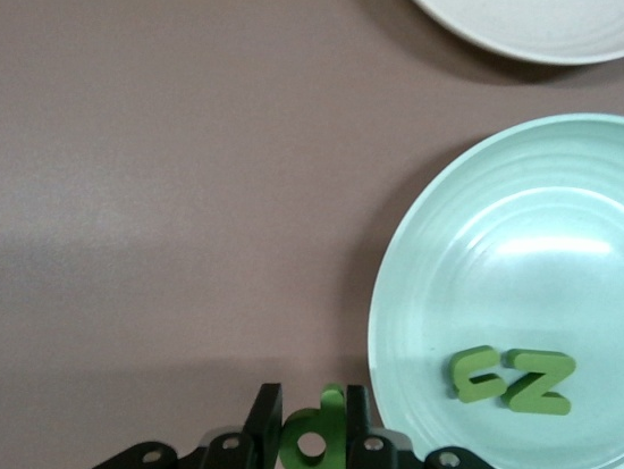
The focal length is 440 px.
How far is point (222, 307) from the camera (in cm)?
21.0
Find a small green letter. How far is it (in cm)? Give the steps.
Position in the image: (466, 362)
Edges: (471, 349), (482, 399)
Apparent span = sqrt((482 - 471)^2 + (399 - 349)^2) = 51 px
Physical span: about 2.4 cm
Depth = focal length * physical span / apparent span = 440 * 2.4 / 51 = 20.7 cm
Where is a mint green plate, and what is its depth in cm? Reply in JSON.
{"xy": [553, 240], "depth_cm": 21.6}
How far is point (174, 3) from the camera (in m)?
0.203
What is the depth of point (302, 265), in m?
0.212
